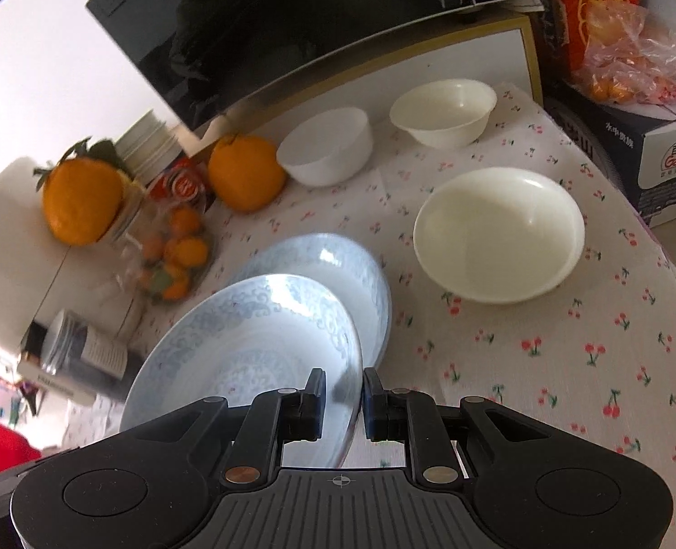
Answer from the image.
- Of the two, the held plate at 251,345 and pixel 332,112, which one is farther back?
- Pixel 332,112
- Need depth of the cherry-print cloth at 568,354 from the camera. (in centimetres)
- 16.4 cm
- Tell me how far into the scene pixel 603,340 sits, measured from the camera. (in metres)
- 0.156 m
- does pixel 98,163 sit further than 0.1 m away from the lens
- Yep
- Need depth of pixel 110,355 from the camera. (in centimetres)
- 29.9 cm
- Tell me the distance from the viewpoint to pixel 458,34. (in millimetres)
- 319 mm
